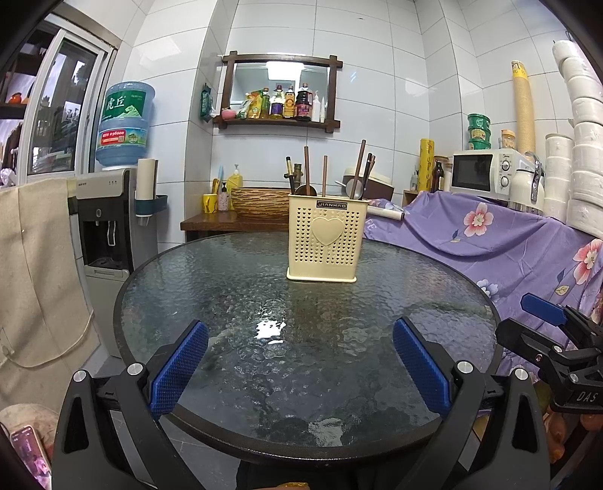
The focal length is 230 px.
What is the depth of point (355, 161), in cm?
137.1
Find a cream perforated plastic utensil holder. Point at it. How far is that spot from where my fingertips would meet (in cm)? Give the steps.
Where the fingertips would meet: pixel (300, 313), depth ≈ 13.1 cm
Cream perforated plastic utensil holder: pixel (325, 227), depth ≈ 39.8 cm
Forward = object depth − fingertip depth = 39.8 − 13.1 = 26.7 cm
Right of the fingertips ≈ 4.2 cm
Down from the fingertips ≈ -8.0 cm
Distance = √(forward² + right² + down²) = √(26.7² + 4.2² + (-8.0)²) = 28.2 cm
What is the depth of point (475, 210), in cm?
79.2
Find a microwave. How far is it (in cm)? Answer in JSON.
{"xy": [480, 172], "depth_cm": 82.4}
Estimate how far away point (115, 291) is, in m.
0.762
